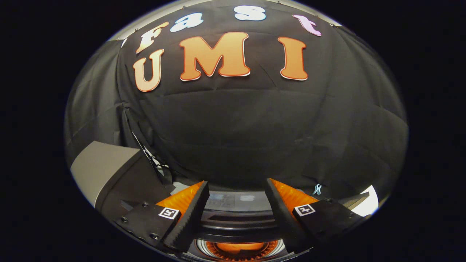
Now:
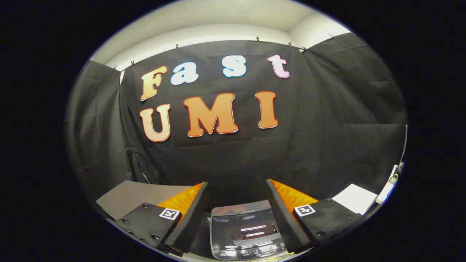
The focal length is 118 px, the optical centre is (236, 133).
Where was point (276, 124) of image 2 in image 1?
[304, 78]
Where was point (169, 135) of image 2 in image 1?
[159, 81]
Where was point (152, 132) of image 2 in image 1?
[143, 81]
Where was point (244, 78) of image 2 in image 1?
[263, 22]
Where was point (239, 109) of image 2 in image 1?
[254, 50]
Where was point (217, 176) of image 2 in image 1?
[215, 137]
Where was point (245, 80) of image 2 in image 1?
[263, 24]
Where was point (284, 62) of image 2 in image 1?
[313, 24]
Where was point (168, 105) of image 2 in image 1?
[162, 50]
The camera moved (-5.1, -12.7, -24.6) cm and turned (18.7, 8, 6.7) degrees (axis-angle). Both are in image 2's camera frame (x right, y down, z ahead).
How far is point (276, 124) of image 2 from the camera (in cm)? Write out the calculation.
In image 1: (304, 78)
Lens distortion: too large to triangulate
Depth by eye ≈ 87.6 cm
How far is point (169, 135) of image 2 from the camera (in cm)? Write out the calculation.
In image 1: (159, 81)
Lens distortion: too large to triangulate
Depth by eye ≈ 78.6 cm
